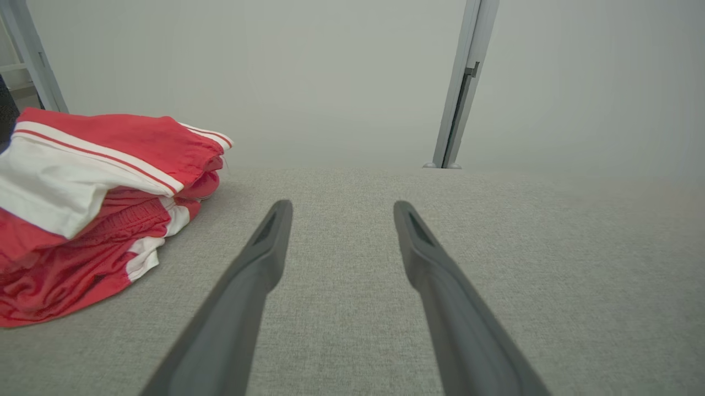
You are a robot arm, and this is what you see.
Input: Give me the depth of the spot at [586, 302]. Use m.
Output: 0.218 metres.
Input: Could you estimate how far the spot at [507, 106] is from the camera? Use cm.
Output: 66.8 centimetres.
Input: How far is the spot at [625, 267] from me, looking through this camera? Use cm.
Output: 25.1 centimetres.
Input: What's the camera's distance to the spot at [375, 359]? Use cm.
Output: 17.9 centimetres.
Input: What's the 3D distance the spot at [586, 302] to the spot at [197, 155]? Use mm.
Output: 378 millimetres.
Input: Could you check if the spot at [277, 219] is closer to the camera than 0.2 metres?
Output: Yes.
